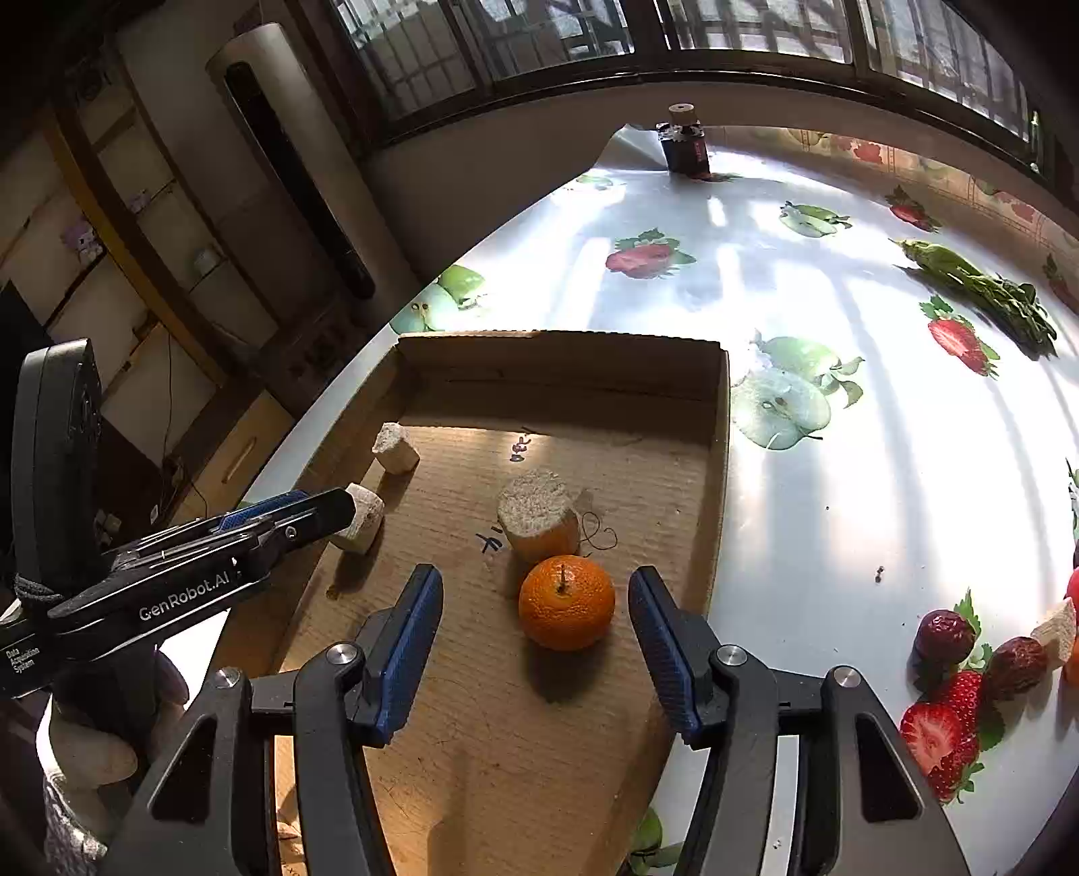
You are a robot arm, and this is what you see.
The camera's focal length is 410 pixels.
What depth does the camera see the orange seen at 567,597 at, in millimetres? approximately 133 mm
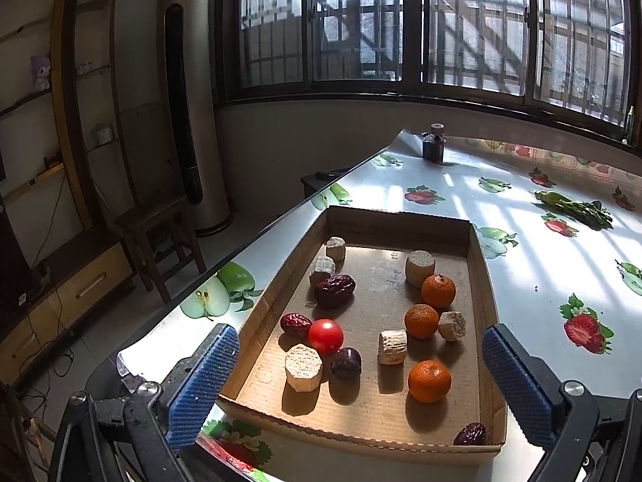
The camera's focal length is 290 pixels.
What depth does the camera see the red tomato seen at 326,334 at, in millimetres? approximately 227 mm
